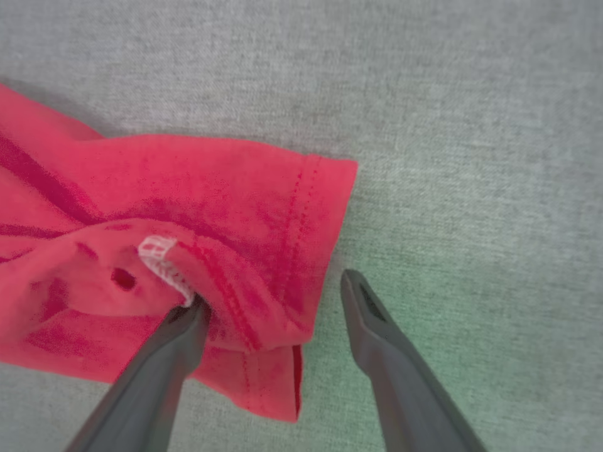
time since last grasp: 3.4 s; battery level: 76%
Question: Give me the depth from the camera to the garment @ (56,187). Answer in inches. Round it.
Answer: 4in

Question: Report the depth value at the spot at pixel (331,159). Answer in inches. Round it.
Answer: 4in

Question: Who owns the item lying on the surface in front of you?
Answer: I can't tell from the photo.

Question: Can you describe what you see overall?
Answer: A crumpled pinkish-red piece of fabric, with stitched hems and a small whitish patch, lies on the left side of a plain grey-green surface. Two dark, blurry gripper fingers reach in from the bottom, with one of them close to the fabric's folds.

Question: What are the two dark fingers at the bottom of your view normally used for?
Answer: They are normally used for gripping and picking up objects.

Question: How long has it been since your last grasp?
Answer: It has been 3.4 seconds since my last grasp.

